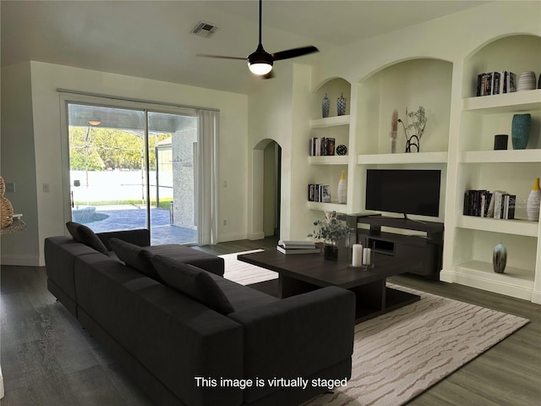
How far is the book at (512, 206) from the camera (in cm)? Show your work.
Edges: (512, 194), (510, 219)
Physical span ~ 27.1 cm
Apparent span = sqrt((512 - 510)**2 + (219 - 194)**2) = 25 px
Focal length ~ 380 px
Distance = focal length * physical span / apparent span = 380 * 27.1 / 25 = 411.9 cm
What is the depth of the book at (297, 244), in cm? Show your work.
Edges: (278, 244), (315, 245)
Physical span ~ 38.9 cm
Apparent span = sqrt((315 - 278)**2 + (245 - 244)**2) = 37 px
Distance = focal length * physical span / apparent span = 380 * 38.9 / 37 = 399.5 cm
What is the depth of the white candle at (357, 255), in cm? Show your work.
Edges: (357, 243), (356, 267)
Physical span ~ 21.1 cm
Apparent span = sqrt((357 - 356)**2 + (267 - 243)**2) = 24 px
Distance = focal length * physical span / apparent span = 380 * 21.1 / 24 = 334.1 cm
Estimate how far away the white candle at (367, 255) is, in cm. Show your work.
Edges: (367, 247), (365, 266)
Physical span ~ 17.1 cm
Apparent span = sqrt((367 - 365)**2 + (266 - 247)**2) = 19 px
Distance = focal length * physical span / apparent span = 380 * 17.1 / 19 = 342.0 cm
